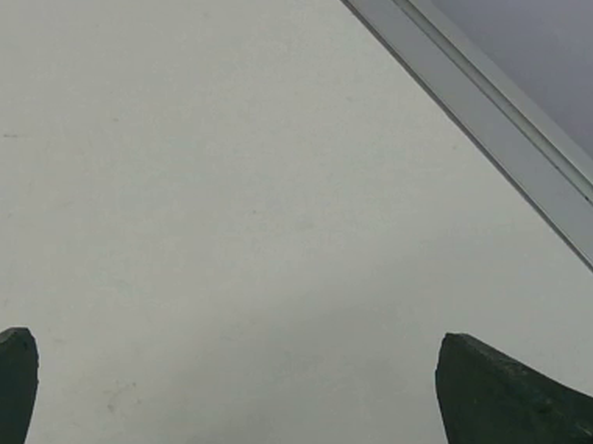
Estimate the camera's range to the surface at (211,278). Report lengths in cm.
26.2 cm.
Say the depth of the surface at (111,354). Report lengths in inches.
9.5 in.
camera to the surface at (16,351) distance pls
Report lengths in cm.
12.9 cm.
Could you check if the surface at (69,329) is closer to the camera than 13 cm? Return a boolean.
False
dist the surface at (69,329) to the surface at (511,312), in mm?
166 mm.
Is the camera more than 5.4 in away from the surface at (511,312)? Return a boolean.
True
